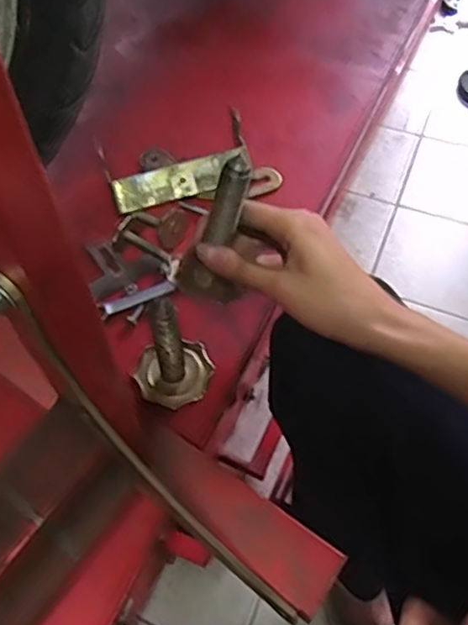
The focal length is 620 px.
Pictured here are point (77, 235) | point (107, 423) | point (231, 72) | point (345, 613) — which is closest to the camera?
point (107, 423)

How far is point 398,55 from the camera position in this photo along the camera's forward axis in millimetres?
663

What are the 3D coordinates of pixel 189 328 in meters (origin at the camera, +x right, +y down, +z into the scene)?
(-0.035, 0.012, 0.483)

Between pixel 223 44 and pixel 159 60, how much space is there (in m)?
0.076

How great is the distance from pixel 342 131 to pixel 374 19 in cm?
19.3

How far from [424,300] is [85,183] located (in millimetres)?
710

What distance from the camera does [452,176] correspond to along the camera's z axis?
122.9 centimetres

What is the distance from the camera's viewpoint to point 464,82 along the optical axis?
53.80 inches

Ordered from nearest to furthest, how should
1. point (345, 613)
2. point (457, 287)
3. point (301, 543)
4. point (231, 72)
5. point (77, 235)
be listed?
1. point (301, 543)
2. point (77, 235)
3. point (231, 72)
4. point (345, 613)
5. point (457, 287)

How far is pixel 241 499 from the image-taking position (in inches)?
14.94

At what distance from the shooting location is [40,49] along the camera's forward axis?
1.412 ft

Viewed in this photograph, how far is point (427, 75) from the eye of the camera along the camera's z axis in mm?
1400

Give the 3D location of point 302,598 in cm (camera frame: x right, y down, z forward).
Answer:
(3.8, 15.7, 35.4)

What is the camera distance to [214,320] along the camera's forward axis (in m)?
0.485

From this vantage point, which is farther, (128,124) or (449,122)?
(449,122)

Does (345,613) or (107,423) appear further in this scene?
(345,613)

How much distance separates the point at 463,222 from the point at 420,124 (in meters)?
0.268

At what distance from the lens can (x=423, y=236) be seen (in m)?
1.155

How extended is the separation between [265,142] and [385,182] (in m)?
0.682

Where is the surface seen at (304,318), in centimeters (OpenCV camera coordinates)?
(4.4, 0.4, 38.9)

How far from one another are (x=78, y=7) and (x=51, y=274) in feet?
0.993

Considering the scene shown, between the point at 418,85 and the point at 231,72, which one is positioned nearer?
the point at 231,72

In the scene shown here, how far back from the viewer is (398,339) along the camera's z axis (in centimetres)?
38.1
